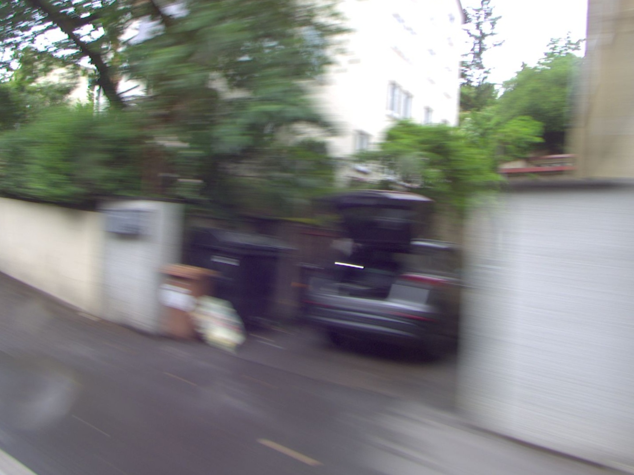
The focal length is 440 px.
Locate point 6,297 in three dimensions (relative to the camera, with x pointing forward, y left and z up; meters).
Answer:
(6.33, 4.60, -0.85)

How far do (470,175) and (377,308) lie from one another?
8337 millimetres

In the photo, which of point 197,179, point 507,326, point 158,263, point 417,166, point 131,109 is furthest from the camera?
point 417,166

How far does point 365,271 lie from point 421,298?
148 cm

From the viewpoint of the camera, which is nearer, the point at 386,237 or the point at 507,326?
the point at 507,326

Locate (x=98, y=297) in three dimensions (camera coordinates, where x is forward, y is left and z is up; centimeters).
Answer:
(591, 300, -80)

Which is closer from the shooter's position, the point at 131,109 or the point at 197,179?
the point at 131,109

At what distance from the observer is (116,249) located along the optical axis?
18.9 feet

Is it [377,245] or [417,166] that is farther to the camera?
[417,166]

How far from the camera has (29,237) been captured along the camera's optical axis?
723 centimetres

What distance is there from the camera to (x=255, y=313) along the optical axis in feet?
20.6

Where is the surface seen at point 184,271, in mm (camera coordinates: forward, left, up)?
(5389, 1644, -404)

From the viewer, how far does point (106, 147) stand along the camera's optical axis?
5632 millimetres

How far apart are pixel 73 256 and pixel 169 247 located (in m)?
1.72

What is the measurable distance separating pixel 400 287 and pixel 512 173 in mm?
17828

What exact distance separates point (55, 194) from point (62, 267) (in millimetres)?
1210

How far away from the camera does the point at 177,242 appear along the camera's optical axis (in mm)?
6455

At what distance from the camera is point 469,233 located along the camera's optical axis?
1740 centimetres

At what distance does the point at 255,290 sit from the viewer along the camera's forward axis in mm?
6198

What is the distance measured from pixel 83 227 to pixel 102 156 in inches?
42.8

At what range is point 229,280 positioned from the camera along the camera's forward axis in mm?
5837

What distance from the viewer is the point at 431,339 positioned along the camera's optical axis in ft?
17.4

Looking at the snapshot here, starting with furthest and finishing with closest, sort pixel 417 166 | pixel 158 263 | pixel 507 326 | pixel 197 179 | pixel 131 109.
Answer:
pixel 417 166 > pixel 197 179 > pixel 131 109 > pixel 158 263 > pixel 507 326
